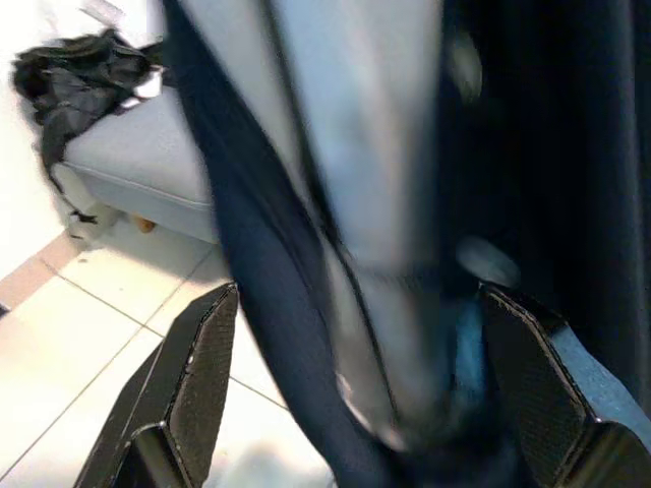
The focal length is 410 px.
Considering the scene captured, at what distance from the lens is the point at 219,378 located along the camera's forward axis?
0.088 metres

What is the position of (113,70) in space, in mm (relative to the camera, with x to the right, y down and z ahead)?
(-467, -367, 899)

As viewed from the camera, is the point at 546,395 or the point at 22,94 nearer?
the point at 546,395

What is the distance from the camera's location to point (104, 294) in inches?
40.43

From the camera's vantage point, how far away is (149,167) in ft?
2.709

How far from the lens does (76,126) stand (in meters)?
0.868

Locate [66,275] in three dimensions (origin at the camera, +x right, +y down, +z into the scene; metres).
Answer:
(-0.686, 0.097, 1.082)

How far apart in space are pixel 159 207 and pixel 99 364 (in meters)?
0.375

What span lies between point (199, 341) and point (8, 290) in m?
1.212

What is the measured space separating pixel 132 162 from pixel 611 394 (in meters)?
0.889

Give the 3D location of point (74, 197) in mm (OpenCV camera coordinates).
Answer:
(-617, -99, 1006)

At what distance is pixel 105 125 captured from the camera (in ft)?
2.877

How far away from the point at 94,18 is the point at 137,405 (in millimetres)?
1088

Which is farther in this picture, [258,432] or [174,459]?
[258,432]

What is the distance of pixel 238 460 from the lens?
0.782m

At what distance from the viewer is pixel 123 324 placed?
0.968 meters

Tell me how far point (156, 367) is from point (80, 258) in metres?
1.218

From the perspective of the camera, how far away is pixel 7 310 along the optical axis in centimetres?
102.0

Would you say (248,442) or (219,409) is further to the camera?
(248,442)

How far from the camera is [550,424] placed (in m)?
0.076

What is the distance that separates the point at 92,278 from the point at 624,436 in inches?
47.10
